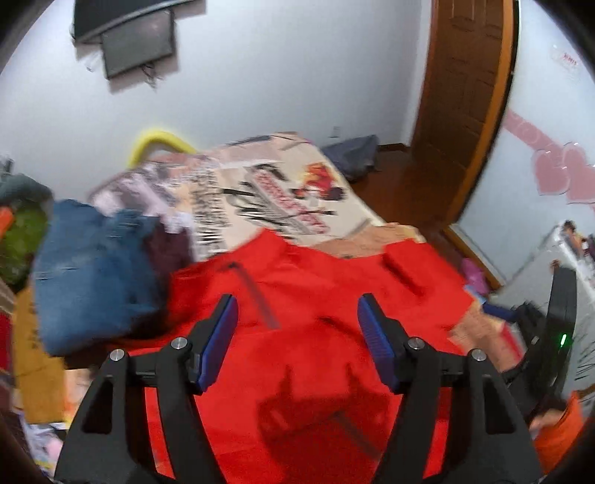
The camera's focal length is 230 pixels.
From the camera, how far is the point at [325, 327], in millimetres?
325 millimetres
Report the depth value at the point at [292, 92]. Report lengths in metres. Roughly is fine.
1.24 metres
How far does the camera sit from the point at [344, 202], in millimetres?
609 millimetres
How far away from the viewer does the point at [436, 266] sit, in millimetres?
335 millimetres
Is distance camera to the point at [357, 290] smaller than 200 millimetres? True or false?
False
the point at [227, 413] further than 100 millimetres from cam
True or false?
True
